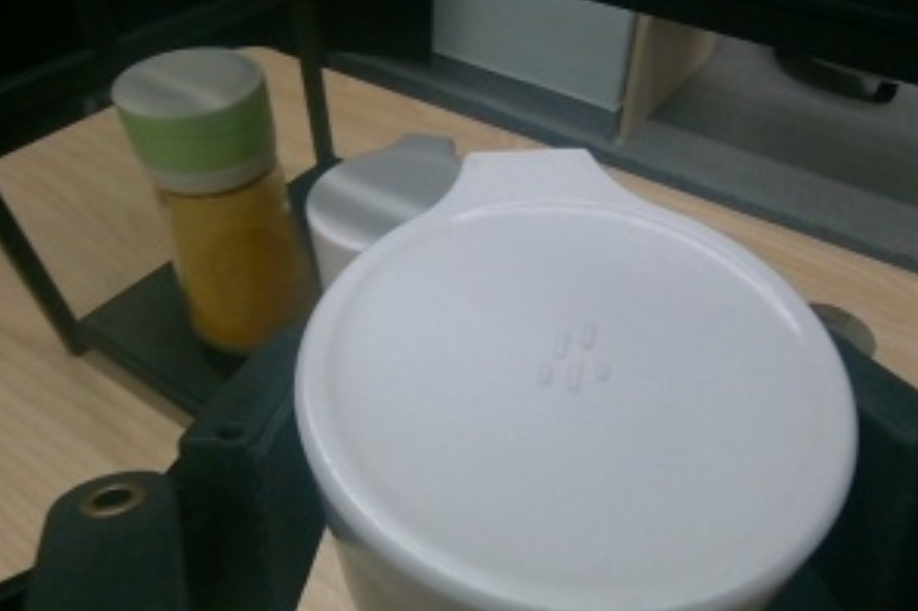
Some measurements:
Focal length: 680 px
If the items were numbered upward starting from the bottom of the picture, which of the lid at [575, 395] or the green-lidded jar gets the larger number? Answer: the green-lidded jar
Using a camera frame where z increases straight out from the lens, is the z value of the lid larger than that of the green-lidded jar? Answer: no
If the camera photo were rotated 360 degrees, which side of the lid would the green-lidded jar appear on: right or left? Answer: left
Of the two upright gridlines in a rule-of-thirds overlay, which one, left or right, is closer to the green-lidded jar? Answer: left
To make the green-lidded jar as far from the camera as the lid, which way would the green-lidded jar need to move, away from the camera or toward the camera? Answer: toward the camera
